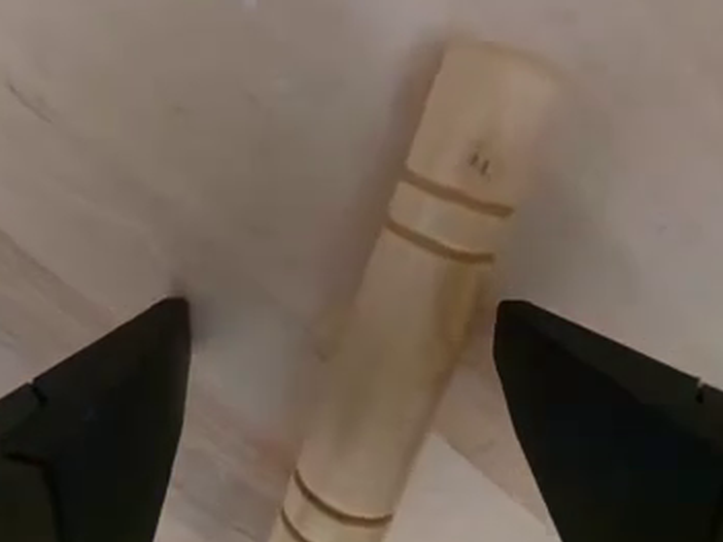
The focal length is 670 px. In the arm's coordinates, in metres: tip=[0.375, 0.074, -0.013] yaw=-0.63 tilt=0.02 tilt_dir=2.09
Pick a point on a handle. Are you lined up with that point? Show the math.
Handle: at (417, 308)
Where the gripper would land: (349, 336)
Gap right in the image ≈ 0.008 m
Gap up in the image ≈ 0.012 m
Image right, in the arm's axes = (cos(yaw), sin(yaw)) = (cos(-0.63), sin(-0.63)) = (0.808, -0.589)
Image up, in the arm's axes = (-sin(yaw), cos(yaw)) = (0.589, 0.808)
Move = gap right × image right + gap up × image up = 0.008 × (0.808, -0.589) + 0.012 × (0.589, 0.808) = (0.014, 0.005) m
Target = tip + move = (0.375, 0.074) + (0.014, 0.005) = (0.389, 0.079) m
Length of the move = √(0.014² + 0.005²) = 0.015 m
Lined up (within 0.02 m)? 0.015 < 0.02, so yes
